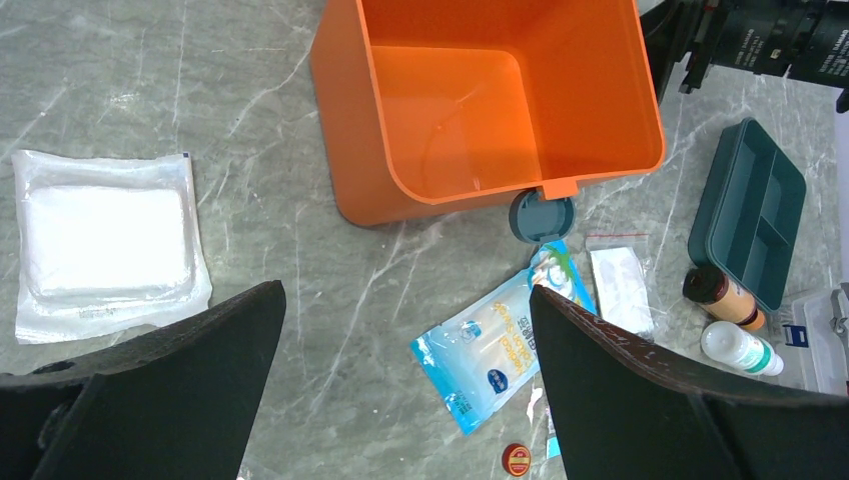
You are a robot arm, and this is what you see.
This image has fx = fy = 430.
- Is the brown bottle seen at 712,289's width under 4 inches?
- yep
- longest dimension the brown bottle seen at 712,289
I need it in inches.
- approx. 4.3 inches
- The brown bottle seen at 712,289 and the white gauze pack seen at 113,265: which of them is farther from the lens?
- the brown bottle
